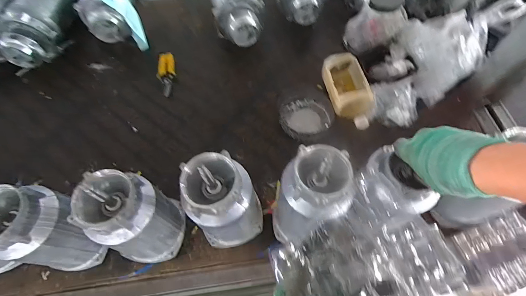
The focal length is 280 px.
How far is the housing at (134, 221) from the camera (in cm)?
49.4
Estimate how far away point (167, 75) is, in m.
0.788
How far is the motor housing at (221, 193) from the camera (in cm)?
50.8
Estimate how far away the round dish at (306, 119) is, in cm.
71.9
